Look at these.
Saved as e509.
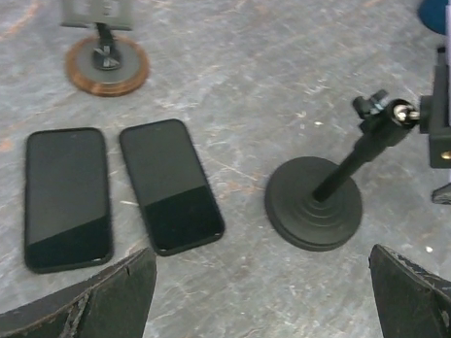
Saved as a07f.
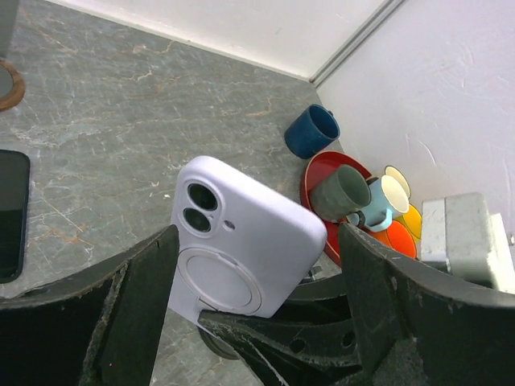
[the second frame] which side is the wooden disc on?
Left
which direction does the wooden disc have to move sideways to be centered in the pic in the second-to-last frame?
Right
